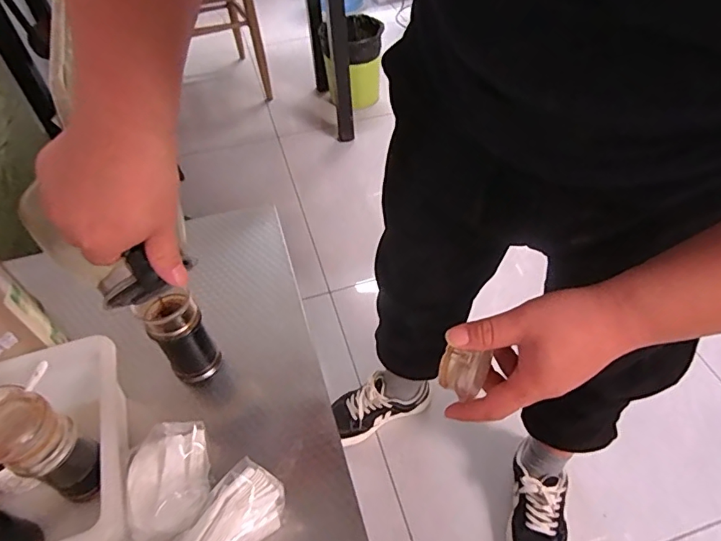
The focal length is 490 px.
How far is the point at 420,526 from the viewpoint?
93.4 centimetres

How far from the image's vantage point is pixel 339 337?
4.142ft

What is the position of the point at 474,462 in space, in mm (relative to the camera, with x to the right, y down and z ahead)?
(236, 395, 988)

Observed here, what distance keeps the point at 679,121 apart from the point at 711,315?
0.13m

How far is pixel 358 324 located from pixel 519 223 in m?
0.83

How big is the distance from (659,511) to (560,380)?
82.4 cm

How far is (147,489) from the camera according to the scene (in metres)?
0.47

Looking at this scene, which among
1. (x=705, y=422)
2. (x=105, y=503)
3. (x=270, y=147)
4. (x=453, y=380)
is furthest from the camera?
(x=270, y=147)

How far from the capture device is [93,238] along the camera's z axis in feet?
1.07

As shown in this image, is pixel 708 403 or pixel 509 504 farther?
pixel 708 403

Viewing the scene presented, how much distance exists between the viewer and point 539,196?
47.5 centimetres

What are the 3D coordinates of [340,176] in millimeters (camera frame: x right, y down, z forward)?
(-68, -322, 1694)

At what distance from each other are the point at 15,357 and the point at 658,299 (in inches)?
23.30

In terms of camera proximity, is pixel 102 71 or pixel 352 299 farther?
pixel 352 299

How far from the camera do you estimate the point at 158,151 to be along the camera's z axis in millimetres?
322

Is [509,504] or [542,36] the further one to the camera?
[509,504]

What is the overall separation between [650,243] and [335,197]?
1.21 meters

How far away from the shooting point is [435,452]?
1018 millimetres

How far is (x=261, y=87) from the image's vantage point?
2.05 m

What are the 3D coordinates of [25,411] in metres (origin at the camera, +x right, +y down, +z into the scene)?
(-0.295, 0.124, 0.435)

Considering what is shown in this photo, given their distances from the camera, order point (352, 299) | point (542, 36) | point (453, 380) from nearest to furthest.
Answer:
point (542, 36), point (453, 380), point (352, 299)

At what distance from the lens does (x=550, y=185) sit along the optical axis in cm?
45.6

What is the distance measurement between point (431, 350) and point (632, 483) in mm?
537
